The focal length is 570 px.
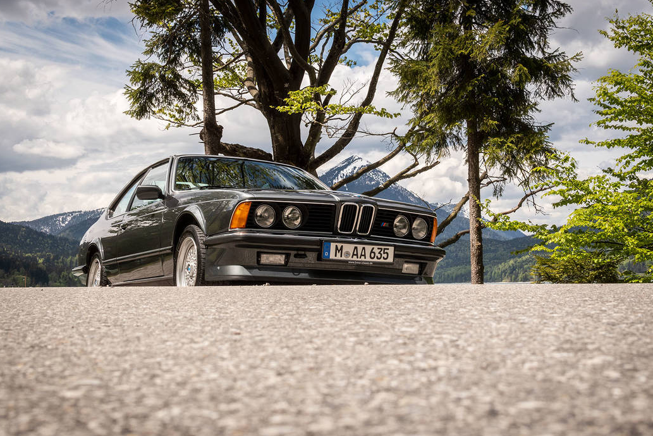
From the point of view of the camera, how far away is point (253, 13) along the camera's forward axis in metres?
14.7

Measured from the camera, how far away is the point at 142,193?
18.8 ft

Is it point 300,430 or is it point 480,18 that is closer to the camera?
point 300,430

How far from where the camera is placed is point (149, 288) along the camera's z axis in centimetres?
513

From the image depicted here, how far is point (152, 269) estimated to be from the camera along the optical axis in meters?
6.10

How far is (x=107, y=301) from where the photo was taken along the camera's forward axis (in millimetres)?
3739

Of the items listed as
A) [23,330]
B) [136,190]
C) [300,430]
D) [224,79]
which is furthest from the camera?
[224,79]

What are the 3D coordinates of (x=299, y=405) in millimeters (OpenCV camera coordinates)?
(-66, 454, 1383)

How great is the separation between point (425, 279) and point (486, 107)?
11.1 meters

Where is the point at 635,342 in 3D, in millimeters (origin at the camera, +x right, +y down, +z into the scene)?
(1120, 451, 2059)

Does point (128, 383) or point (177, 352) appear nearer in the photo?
point (128, 383)

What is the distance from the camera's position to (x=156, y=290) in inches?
184

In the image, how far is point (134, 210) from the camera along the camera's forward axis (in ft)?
21.7

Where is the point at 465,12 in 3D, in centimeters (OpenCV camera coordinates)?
(393, -579, 1616)

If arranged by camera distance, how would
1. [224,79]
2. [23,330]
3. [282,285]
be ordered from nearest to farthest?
1. [23,330]
2. [282,285]
3. [224,79]

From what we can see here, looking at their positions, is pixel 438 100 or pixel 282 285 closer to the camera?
pixel 282 285

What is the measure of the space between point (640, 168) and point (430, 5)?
7.76m

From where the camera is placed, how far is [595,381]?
5.10 ft

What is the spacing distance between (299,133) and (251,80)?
3158mm

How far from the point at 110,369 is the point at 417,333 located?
1.15 m

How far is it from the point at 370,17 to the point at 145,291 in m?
16.9

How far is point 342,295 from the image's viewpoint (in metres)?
3.83

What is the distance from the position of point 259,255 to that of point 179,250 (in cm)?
111
